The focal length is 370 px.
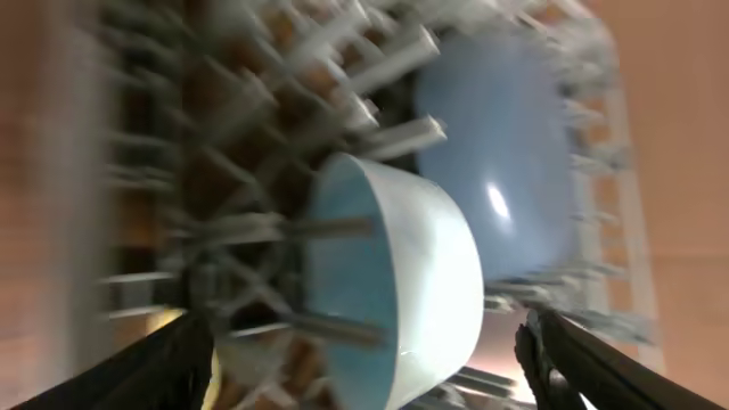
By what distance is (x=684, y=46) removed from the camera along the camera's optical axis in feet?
1.435

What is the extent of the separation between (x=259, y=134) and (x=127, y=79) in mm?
74

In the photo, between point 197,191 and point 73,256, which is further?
point 197,191

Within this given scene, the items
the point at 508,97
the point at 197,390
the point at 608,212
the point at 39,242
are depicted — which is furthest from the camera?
the point at 608,212

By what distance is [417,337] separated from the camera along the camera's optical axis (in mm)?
133

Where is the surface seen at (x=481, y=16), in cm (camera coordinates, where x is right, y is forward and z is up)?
(8.8, 26.8, 13.6)

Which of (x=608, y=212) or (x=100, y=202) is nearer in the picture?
(x=100, y=202)

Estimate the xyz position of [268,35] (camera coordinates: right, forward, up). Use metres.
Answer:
(-0.060, 0.238, 0.109)

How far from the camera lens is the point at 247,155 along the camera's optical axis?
228 mm

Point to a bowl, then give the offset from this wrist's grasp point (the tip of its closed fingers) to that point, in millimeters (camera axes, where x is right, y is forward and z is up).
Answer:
(422,286), offset (23, 41, 4)

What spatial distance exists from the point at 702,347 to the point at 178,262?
1.957ft

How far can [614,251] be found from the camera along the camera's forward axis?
426mm

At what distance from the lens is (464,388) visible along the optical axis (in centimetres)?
25.2

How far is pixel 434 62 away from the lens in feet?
0.791

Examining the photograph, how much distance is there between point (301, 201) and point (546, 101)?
20.2 cm

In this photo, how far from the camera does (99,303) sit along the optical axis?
0.565ft

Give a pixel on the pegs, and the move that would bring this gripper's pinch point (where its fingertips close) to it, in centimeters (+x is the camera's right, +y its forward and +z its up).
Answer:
(387, 57), offset (1.8, 15.5, 13.4)

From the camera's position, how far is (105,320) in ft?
0.564

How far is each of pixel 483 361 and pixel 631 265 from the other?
0.268m
